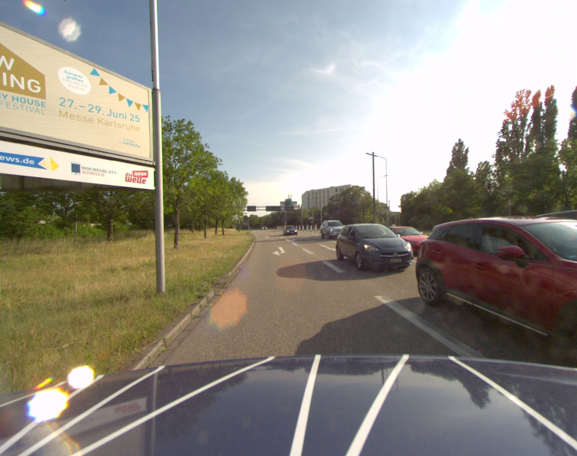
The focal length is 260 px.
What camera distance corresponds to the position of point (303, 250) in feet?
52.9

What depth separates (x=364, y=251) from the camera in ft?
25.2

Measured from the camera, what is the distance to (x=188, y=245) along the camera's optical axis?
22896 mm

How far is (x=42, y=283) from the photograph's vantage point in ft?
30.5

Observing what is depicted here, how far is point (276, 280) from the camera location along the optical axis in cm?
809

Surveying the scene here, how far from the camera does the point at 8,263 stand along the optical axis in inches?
532

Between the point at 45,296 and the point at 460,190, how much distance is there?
157 ft

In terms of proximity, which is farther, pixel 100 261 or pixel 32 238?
pixel 32 238

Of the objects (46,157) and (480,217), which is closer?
(46,157)

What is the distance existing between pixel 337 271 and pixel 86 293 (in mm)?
6853

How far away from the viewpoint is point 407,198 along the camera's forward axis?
232ft

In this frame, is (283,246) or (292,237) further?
(292,237)

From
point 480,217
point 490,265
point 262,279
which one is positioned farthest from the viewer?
point 480,217

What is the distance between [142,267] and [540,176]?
38.5m

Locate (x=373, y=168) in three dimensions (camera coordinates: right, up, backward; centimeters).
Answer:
(1142, 779, -3301)

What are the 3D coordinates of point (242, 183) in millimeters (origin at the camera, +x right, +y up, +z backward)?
(-6426, 6503, -39482)

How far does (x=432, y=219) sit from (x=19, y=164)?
50.7 m

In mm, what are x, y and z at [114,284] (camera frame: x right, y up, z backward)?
(-5037, -1661, -8397)

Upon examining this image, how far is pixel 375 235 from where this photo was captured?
31.0 ft

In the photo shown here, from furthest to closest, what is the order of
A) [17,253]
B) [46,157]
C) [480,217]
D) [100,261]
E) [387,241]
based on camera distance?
1. [480,217]
2. [17,253]
3. [100,261]
4. [387,241]
5. [46,157]

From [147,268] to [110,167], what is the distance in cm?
766

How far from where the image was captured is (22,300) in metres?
7.32

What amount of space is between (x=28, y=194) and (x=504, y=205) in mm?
44511
